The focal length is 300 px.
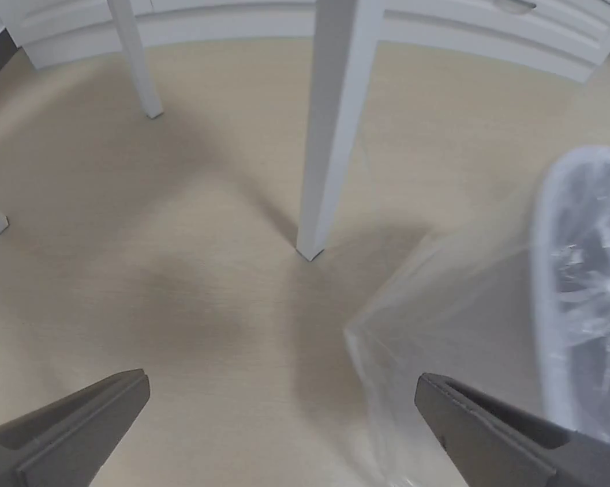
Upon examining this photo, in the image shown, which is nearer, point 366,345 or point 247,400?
point 247,400

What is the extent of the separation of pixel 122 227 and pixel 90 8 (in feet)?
1.76

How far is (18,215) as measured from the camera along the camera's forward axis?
35.5 cm

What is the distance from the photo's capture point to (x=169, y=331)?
1.015ft

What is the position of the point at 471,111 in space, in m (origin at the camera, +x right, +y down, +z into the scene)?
(0.330, -0.253, 0.515)

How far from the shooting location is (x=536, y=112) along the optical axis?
1.785 feet

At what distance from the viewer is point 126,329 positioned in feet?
1.00

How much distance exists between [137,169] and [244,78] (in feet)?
0.89

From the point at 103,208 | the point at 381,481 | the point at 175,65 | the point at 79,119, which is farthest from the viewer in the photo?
the point at 175,65

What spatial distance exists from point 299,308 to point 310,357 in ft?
0.18

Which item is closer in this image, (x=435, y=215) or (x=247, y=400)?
(x=247, y=400)

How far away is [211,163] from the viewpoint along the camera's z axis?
1.364 ft

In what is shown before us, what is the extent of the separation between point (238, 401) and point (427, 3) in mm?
790

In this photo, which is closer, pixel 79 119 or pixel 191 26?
pixel 79 119

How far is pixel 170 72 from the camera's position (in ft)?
1.69

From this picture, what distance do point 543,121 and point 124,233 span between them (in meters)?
0.83

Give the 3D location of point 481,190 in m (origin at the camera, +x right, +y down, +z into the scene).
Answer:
(0.276, -0.080, 0.428)

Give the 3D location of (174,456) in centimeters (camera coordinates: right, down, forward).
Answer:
(-13.0, 22.3, 25.3)

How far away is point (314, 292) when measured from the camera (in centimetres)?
34.3

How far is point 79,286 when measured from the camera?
1.048 feet

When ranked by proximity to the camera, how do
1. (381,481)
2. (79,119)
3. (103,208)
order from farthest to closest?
(79,119)
(103,208)
(381,481)

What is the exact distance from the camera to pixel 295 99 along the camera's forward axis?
1.607ft

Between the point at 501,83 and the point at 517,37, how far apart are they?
0.515 ft
